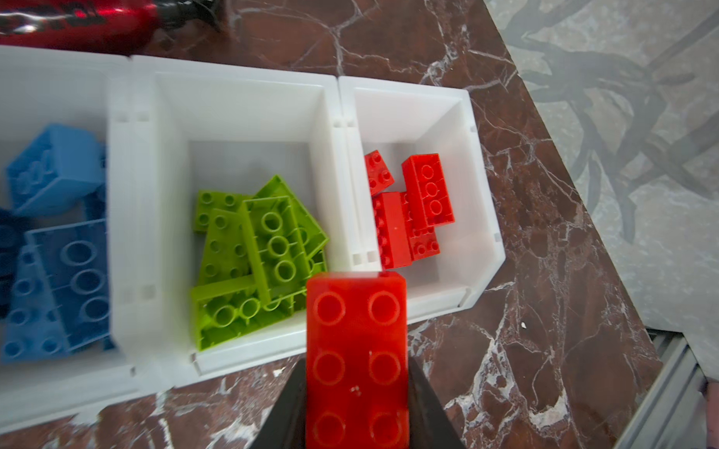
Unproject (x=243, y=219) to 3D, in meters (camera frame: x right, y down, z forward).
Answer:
(-0.074, -0.003, 0.165)

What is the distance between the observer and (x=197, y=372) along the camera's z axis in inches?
6.36

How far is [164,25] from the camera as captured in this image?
0.21 metres

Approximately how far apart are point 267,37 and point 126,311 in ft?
0.84

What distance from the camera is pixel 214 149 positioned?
221 mm

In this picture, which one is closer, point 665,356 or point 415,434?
point 415,434

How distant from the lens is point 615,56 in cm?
34.6

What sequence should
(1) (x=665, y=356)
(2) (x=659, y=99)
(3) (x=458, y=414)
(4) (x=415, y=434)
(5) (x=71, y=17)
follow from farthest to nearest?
(1) (x=665, y=356) > (2) (x=659, y=99) > (3) (x=458, y=414) > (5) (x=71, y=17) > (4) (x=415, y=434)

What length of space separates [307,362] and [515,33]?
554 millimetres

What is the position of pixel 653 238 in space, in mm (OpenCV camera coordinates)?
(429, 18, 383)

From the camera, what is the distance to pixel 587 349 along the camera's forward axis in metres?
0.33

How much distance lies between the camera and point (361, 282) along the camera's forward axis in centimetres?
8.1

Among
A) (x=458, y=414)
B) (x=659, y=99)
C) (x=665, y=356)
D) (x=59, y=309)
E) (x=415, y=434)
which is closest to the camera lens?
(x=415, y=434)

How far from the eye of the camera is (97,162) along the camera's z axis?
0.16 m

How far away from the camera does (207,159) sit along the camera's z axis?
21.8 cm

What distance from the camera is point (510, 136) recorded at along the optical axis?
13.95 inches

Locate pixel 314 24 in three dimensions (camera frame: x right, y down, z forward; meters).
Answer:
(-0.049, -0.202, 0.283)

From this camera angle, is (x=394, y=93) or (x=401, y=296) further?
(x=394, y=93)

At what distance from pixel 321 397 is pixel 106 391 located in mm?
154

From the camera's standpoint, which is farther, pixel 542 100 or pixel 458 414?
pixel 542 100

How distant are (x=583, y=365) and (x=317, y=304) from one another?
0.40 metres

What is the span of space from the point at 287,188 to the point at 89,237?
0.12 m

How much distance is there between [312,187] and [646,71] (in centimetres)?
43.8
